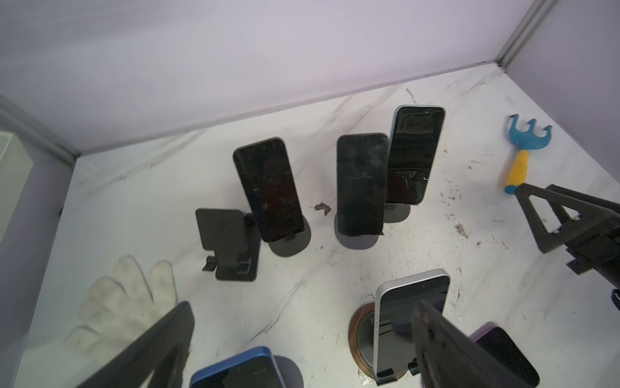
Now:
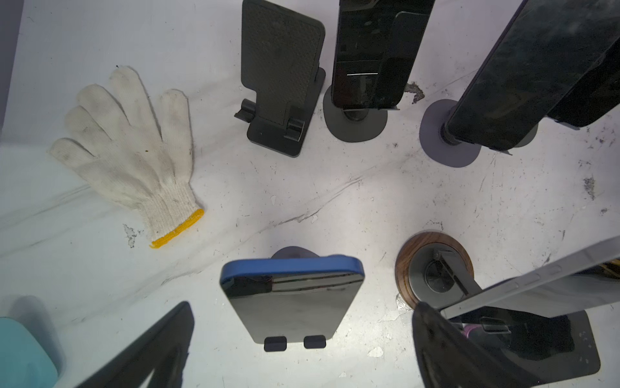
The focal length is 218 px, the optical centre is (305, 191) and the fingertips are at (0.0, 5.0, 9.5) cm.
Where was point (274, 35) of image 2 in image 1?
[216, 222]
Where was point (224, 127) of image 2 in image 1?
[199, 275]
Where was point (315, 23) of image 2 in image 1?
[235, 210]
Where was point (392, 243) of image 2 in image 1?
[341, 324]
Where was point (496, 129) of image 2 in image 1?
[364, 223]
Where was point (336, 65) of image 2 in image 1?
[256, 222]
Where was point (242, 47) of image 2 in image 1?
[200, 232]
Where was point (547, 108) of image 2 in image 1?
[382, 206]
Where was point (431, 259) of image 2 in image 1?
[371, 328]
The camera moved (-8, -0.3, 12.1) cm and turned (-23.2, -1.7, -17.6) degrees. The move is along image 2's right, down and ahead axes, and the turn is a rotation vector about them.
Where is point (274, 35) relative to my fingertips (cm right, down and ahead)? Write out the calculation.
Match in image 1: (216, 222)
Lens distortion: small, but non-square pixels can throw off triangulation
Depth ≈ 17.4 cm
Right of the camera ≈ -2.5 cm
Down from the camera ≈ -11.7 cm
Offset = (right, down, depth) − fingertips = (-2.5, -11.7, 17.4) − (0.0, 5.0, 9.5) = (-2.5, -16.7, 7.9) cm
If I closed now, would that point be between the fingertips? no
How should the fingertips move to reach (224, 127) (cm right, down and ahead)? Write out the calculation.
Match in image 1: (199, 275)
Lens distortion: small, but non-square pixels can throw off triangulation
Depth ≈ 27.7 cm
Right of the camera ≈ -10.3 cm
Down from the camera ≈ -7.6 cm
Offset = (right, down, depth) − fingertips = (-10.3, -7.6, 27.7) − (0.0, 5.0, 9.5) = (-10.3, -12.6, 18.2) cm
If I closed now, would that point be between the fingertips? no
